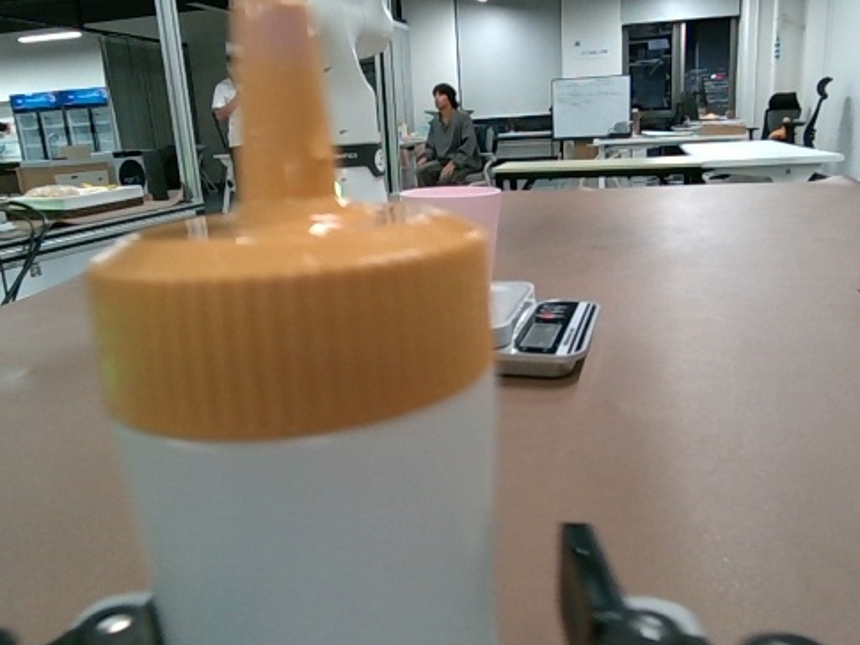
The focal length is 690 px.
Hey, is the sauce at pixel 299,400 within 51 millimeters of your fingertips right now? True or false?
False
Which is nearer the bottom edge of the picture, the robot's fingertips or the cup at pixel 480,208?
The robot's fingertips
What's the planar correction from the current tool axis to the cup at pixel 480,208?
34 millimeters to the right, then 85 millimeters up
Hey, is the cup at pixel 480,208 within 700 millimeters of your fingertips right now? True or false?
True
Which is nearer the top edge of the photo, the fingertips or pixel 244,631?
The fingertips
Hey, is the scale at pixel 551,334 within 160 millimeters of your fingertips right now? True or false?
False
